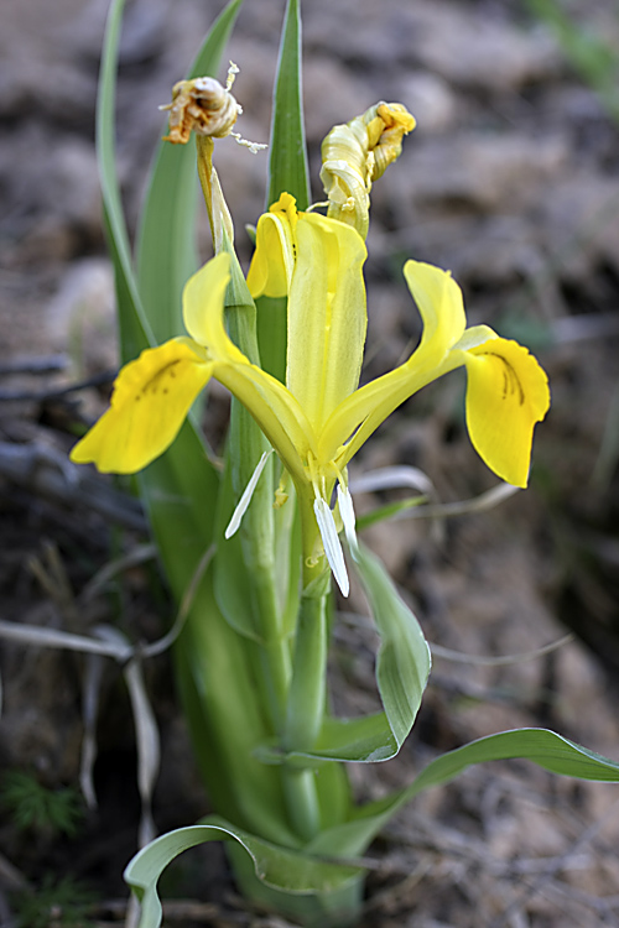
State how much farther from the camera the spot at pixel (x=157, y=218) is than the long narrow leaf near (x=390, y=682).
4.7 centimetres
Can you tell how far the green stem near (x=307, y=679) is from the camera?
14.5 centimetres
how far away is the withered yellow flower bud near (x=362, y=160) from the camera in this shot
13.4 centimetres
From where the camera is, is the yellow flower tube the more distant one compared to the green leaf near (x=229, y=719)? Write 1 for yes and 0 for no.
0
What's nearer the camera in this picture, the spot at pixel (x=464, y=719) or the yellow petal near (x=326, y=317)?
the yellow petal near (x=326, y=317)
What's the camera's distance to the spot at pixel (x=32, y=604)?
19.5 centimetres
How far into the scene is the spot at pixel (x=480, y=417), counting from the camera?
12.7 centimetres
